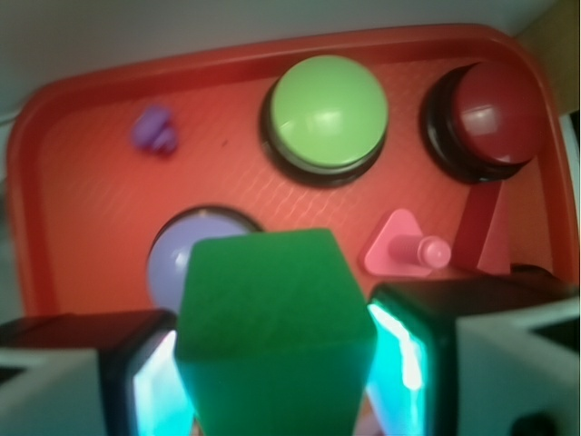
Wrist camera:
range to pixel x=27, y=81	19.9 centimetres
pixel x=466, y=159 observed depth	19.8 centimetres
depth reading for pixel x=132, y=273	21.1 centimetres
